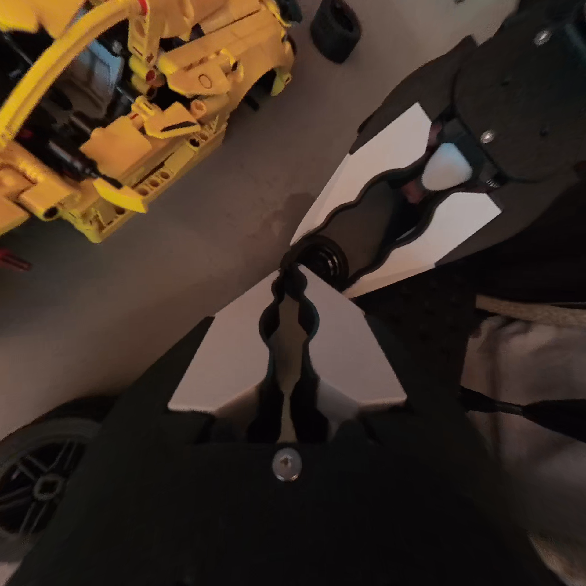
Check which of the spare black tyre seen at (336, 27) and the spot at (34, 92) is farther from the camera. The spare black tyre seen at (336, 27) is the more distant one.
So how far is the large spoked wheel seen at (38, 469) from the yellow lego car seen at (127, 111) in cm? Approximately 14.3 cm.
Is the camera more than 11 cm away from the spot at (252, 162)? yes
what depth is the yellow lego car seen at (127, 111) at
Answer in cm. The camera is 11.0 cm from the yellow lego car seen at (127, 111).
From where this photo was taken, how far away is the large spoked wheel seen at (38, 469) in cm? The large spoked wheel seen at (38, 469) sits about 8.2 cm away.
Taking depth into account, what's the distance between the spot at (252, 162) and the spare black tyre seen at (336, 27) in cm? It comes to 15.7 cm.
